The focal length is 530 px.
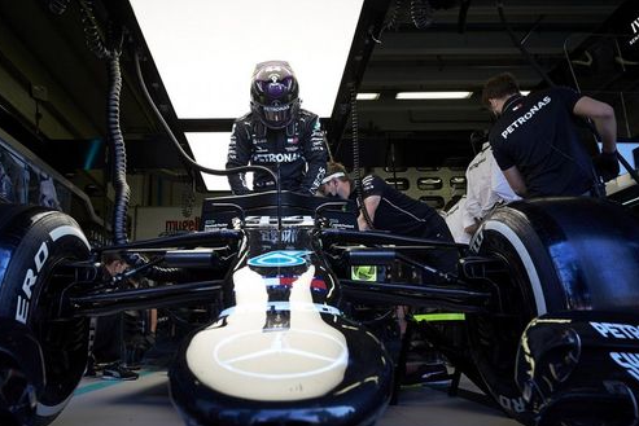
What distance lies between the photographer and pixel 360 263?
1.48 meters

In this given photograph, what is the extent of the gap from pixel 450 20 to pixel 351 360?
23.7 ft

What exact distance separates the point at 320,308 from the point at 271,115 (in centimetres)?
187

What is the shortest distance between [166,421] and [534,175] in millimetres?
2056

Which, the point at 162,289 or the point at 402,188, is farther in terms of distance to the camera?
the point at 402,188

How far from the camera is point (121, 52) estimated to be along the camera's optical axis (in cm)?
263

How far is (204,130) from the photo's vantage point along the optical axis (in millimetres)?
4560

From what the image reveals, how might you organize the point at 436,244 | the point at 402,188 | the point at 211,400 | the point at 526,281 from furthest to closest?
the point at 402,188
the point at 436,244
the point at 526,281
the point at 211,400

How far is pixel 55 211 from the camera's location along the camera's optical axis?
149cm

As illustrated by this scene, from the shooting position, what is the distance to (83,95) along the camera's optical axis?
8819 millimetres

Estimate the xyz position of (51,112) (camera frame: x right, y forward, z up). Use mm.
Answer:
(-4481, 8569, 1689)

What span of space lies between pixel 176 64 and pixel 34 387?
113 inches

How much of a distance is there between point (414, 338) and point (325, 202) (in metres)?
2.43

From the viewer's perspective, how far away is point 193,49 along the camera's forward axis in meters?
3.36

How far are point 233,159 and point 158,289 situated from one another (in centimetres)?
159

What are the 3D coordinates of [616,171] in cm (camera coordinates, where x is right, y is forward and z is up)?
(116, 219, 16)

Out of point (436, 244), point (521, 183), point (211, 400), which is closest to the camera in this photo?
point (211, 400)

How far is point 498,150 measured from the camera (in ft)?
9.40

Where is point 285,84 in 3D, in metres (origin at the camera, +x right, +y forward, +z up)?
(-0.17, 2.68, 0.65)

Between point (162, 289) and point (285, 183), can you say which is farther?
point (285, 183)

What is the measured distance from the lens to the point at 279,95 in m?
2.67

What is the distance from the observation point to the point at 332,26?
3153 mm

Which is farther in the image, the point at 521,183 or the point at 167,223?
the point at 167,223
